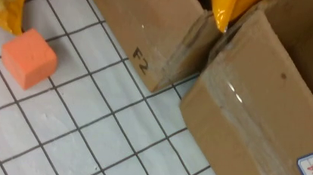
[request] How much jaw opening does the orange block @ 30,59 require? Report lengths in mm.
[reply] It's about 45 millimetres across.
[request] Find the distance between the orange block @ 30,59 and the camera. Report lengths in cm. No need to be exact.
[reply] Approximately 41 centimetres.
